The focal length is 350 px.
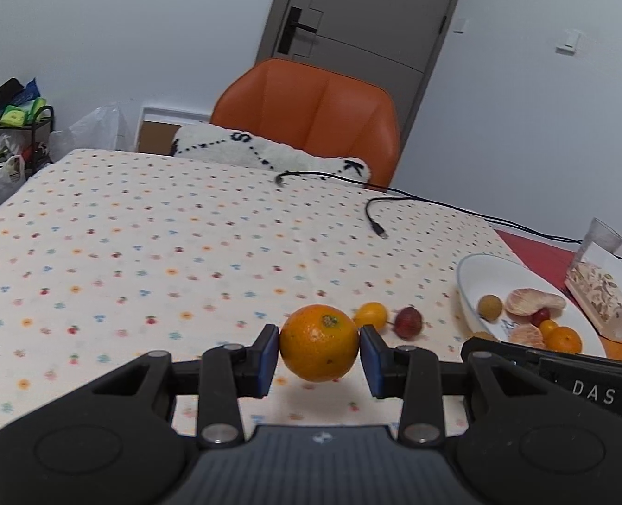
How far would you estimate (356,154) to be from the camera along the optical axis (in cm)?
83.5

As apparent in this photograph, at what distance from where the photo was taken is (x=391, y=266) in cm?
36.9

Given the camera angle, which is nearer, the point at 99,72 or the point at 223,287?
the point at 223,287

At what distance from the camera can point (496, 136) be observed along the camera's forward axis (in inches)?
45.81

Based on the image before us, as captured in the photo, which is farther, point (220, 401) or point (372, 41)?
point (372, 41)

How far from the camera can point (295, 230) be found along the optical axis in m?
0.376

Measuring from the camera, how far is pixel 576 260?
1.627 feet

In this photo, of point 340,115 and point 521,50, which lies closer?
point 340,115

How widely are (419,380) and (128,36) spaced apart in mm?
1781

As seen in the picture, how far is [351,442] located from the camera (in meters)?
0.057

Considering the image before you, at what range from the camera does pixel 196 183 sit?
40.8 centimetres

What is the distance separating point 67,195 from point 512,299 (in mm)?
504

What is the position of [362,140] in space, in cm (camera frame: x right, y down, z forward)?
(12.8, -28.1, 83.0)

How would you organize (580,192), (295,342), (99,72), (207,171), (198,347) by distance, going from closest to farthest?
(295,342), (198,347), (207,171), (580,192), (99,72)

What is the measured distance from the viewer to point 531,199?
3.266ft

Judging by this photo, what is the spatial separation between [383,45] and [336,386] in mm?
1733

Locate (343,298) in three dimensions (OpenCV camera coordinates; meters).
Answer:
(0.028, 0.040, 0.299)

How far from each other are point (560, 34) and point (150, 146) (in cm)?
179.4

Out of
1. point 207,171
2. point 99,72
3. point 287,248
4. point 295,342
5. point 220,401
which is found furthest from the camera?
point 99,72

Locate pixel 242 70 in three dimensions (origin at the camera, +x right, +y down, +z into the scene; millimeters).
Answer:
(-332, -864, 1454)

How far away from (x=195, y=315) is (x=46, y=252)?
14.9cm

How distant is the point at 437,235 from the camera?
19.00 inches
